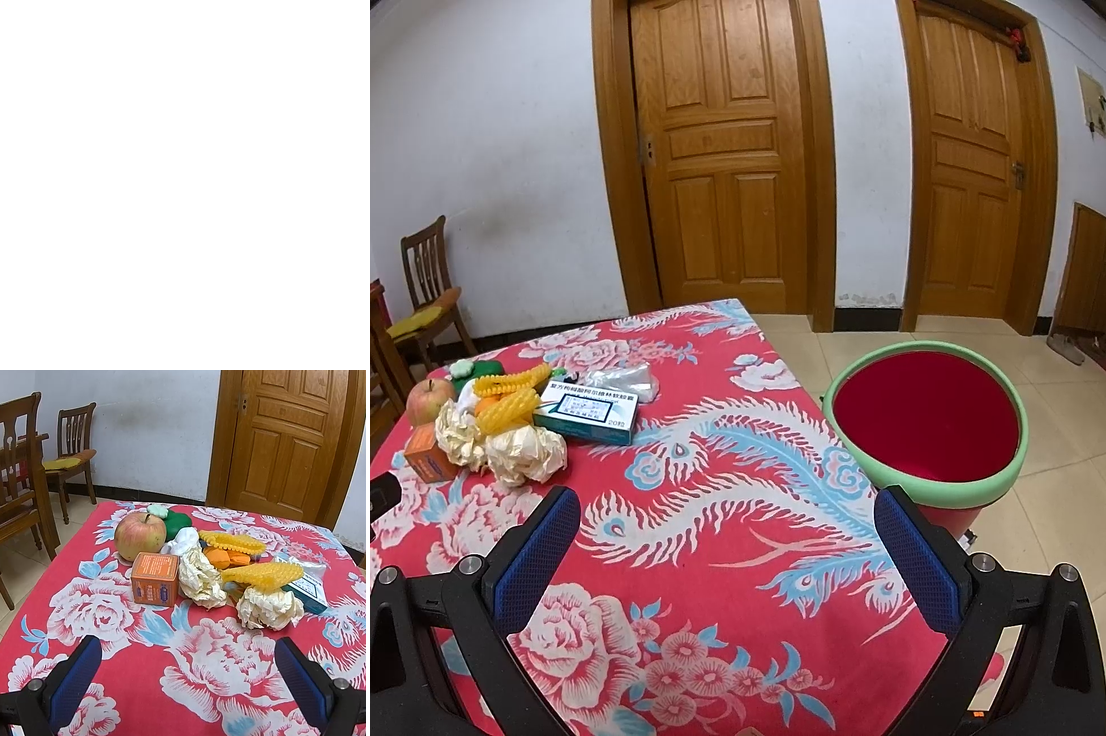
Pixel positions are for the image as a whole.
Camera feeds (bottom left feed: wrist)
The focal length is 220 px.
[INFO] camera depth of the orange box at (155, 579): 229 millimeters
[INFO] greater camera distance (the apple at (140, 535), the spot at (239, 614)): The apple at (140, 535)
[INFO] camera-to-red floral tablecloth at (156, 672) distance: 184 millimeters
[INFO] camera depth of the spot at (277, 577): 198 millimeters
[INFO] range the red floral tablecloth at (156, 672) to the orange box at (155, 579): 95 millimeters
